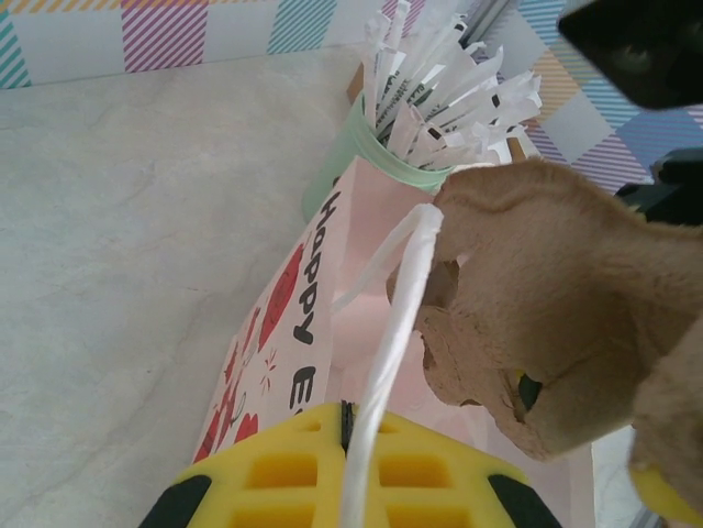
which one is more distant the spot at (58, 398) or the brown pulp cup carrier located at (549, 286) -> The spot at (58, 398).
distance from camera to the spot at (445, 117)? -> 344 mm.
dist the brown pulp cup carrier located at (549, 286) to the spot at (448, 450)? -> It comes to 56 mm.
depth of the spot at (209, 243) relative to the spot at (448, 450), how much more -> The gap is 352 mm.
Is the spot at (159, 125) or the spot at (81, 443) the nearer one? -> It looks like the spot at (81, 443) is nearer.
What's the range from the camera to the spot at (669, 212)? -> About 124 mm from the camera.
